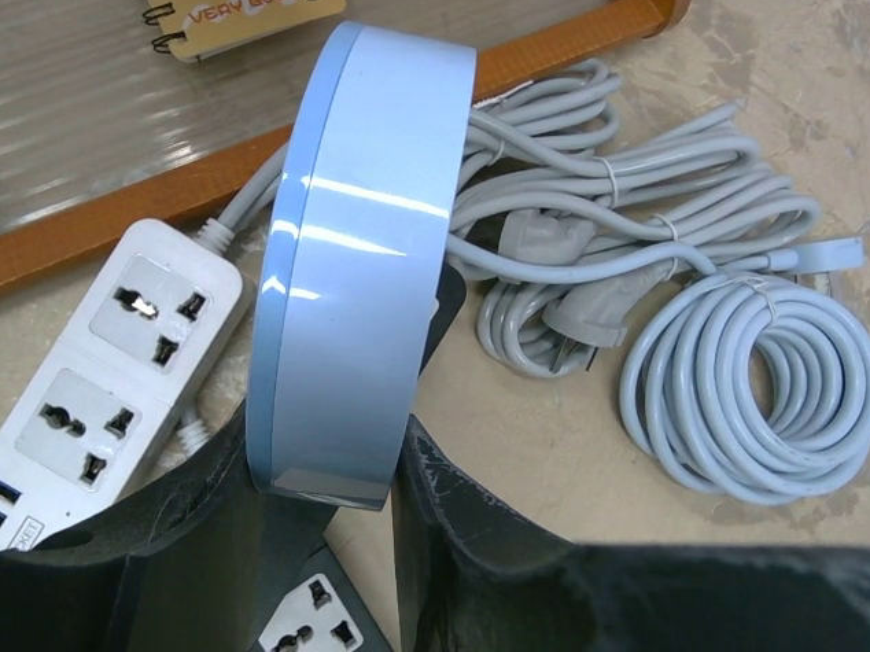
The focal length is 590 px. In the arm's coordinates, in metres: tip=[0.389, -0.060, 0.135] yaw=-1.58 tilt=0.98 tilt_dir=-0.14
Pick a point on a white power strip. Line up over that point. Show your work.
White power strip: at (99, 391)
Spot straight below the gripper: (329, 427)
Error right in the image ≈ -0.072 m
Error up in the image ≈ 0.010 m
Image right, in the arm's axes = (cos(yaw), sin(yaw)) = (cos(-1.58), sin(-1.58)) = (-0.009, -1.000)
Image up, in the arm's axes = (-sin(yaw), cos(yaw)) = (1.000, -0.009)
Move = error right × image right + error up × image up = -0.072 × (-0.009, -1.000) + 0.010 × (1.000, -0.009) = (0.011, 0.072) m
New position = tip + move = (0.389, -0.060) + (0.011, 0.072) = (0.400, 0.012) m
Distance to move = √(0.011² + 0.072²) = 0.073 m
Lined up before moving (within 0.02 m)? 0.073 ≥ 0.02, so no
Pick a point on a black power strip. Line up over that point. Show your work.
Black power strip: at (312, 616)
Spot straight below the gripper: (329, 427)
Error right in the image ≈ 0.008 m (measured in the arm's xy plane; from this camera angle, the point appears left of the landing spot)
Error up in the image ≈ -0.076 m
Image right, in the arm's axes = (cos(yaw), sin(yaw)) = (cos(-1.58), sin(-1.58)) = (-0.009, -1.000)
Image up, in the arm's axes = (-sin(yaw), cos(yaw)) = (1.000, -0.009)
Move = error right × image right + error up × image up = 0.008 × (-0.009, -1.000) + (-0.076) × (1.000, -0.009) = (-0.076, -0.007) m
New position = tip + move = (0.389, -0.060) + (-0.076, -0.007) = (0.313, -0.067) m
Distance to move = √((-0.076)² + (-0.007)²) = 0.076 m
Lined up before moving (within 0.02 m)? 0.076 ≥ 0.02, so no
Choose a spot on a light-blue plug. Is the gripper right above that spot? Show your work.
Light-blue plug: at (829, 254)
Spot straight below the gripper: (329, 427)
Error right in the image ≈ 0.256 m
Error up in the image ≈ 0.079 m
Image right, in the arm's axes = (cos(yaw), sin(yaw)) = (cos(-1.58), sin(-1.58)) = (-0.009, -1.000)
Image up, in the arm's axes = (-sin(yaw), cos(yaw)) = (1.000, -0.009)
Move = error right × image right + error up × image up = 0.256 × (-0.009, -1.000) + 0.079 × (1.000, -0.009) = (0.077, -0.257) m
New position = tip + move = (0.389, -0.060) + (0.077, -0.257) = (0.466, -0.317) m
Distance to move = √(0.077² + (-0.257)²) = 0.268 m
Lined up (within 0.02 m)? 0.268 ≥ 0.02, so no
